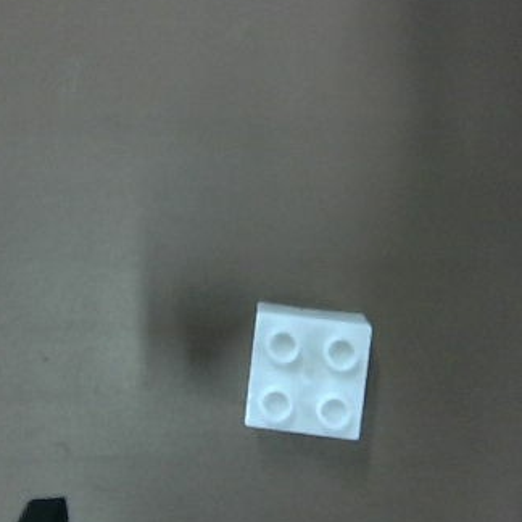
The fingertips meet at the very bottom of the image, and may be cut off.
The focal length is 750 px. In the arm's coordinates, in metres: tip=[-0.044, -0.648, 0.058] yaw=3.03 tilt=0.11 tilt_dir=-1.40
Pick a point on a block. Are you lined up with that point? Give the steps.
Block: pixel (308, 369)
Spot straight below the gripper: (293, 428)
Offset right in the picture ≈ 0.005 m
Offset up in the picture ≈ 0.021 m
Picture right, in the arm's axes = (cos(yaw), sin(yaw)) = (cos(3.03), sin(3.03)) = (-0.994, 0.111)
Picture up, in the arm's axes = (-sin(yaw), cos(yaw)) = (-0.111, -0.994)
Move = offset right × picture right + offset up × picture up = 0.005 × (-0.994, 0.111) + 0.021 × (-0.111, -0.994) = (-0.007, -0.020) m
Goal = tip + move = (-0.044, -0.648) + (-0.007, -0.020) = (-0.051, -0.668) m
Length of the move = √((-0.007)² + (-0.020)²) = 0.021 m
Lined up (within 0.02 m)? 0.021 ≥ 0.02, so no
